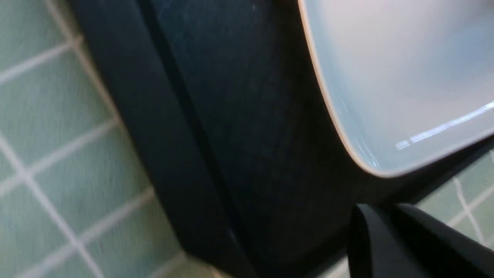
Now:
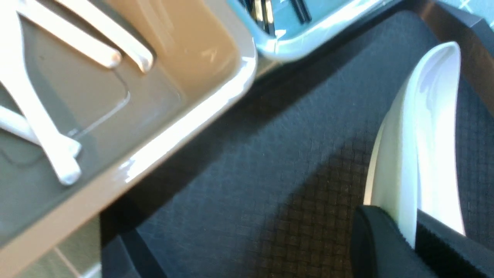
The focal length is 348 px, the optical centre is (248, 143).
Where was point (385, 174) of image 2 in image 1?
moved
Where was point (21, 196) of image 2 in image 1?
out of view
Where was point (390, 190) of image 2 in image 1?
moved
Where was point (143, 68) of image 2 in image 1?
out of view
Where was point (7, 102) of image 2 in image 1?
out of view
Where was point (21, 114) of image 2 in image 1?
out of view
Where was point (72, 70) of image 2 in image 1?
out of view
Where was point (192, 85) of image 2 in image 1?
out of view
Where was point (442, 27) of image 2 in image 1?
out of view
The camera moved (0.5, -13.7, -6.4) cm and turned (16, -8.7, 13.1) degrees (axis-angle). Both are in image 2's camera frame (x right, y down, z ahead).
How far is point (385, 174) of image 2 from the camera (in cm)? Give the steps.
In image 1: it moved, so can't triangulate
Estimated depth: about 11.5 cm
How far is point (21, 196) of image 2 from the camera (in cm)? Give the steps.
In image 1: out of view, so can't triangulate
Estimated depth: about 24.5 cm
